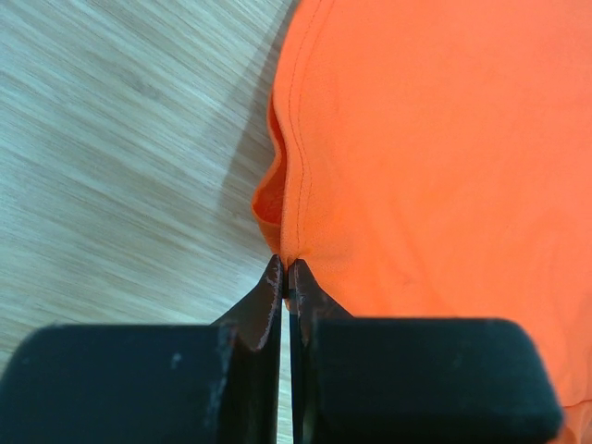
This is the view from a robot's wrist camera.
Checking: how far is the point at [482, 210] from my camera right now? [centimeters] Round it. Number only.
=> 26
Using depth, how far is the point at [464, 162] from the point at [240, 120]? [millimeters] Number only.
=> 153
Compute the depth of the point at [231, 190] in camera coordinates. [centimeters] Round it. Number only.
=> 19
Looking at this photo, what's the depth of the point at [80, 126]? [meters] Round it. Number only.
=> 0.16
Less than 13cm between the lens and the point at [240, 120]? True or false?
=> False.
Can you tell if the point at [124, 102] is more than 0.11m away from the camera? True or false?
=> True.
